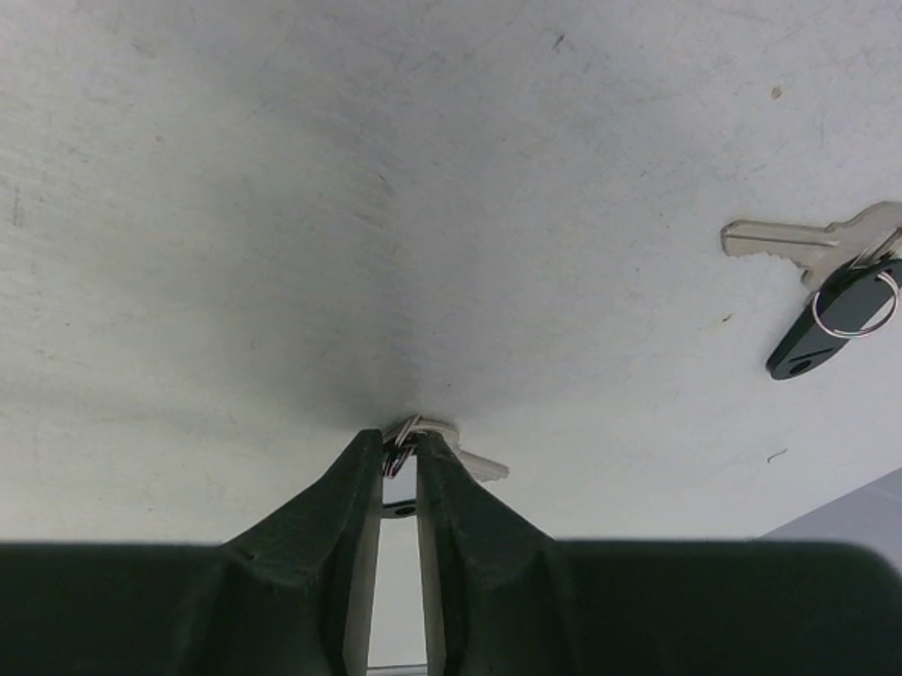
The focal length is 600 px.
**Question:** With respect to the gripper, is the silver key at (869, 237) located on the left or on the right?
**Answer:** right

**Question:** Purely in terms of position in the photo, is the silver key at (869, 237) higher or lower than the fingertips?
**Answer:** higher

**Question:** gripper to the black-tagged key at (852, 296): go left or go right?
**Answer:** right

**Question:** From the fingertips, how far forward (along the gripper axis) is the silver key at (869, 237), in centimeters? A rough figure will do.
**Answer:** 3

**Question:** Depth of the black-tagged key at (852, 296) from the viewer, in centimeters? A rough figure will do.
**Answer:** 15

